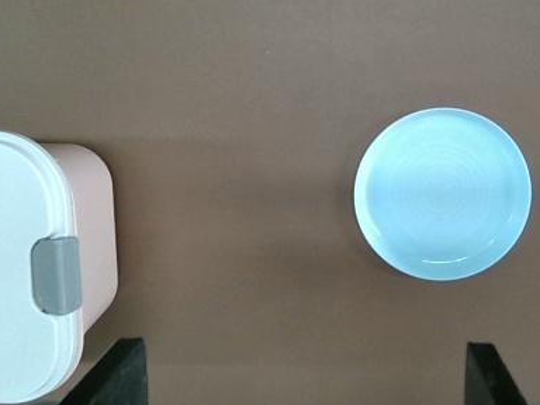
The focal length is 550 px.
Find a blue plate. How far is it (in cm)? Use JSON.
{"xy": [442, 179], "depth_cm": 58.3}
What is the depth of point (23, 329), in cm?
45.1
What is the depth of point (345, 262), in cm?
60.2
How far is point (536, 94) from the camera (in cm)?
56.9
